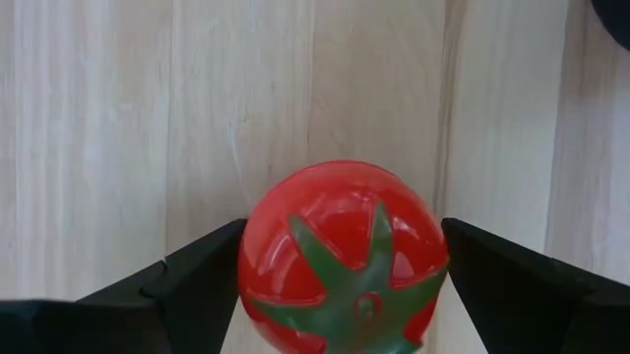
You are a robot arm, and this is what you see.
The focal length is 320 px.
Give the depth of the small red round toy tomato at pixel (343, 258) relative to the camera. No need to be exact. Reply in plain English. The camera is 7 cm from the small red round toy tomato at pixel (343, 258).
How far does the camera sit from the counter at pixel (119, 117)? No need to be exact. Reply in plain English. That's 10 cm.
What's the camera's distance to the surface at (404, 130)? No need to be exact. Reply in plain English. It's 11 cm away.
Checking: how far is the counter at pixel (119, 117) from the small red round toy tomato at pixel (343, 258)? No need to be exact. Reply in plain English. That's roughly 8 cm.
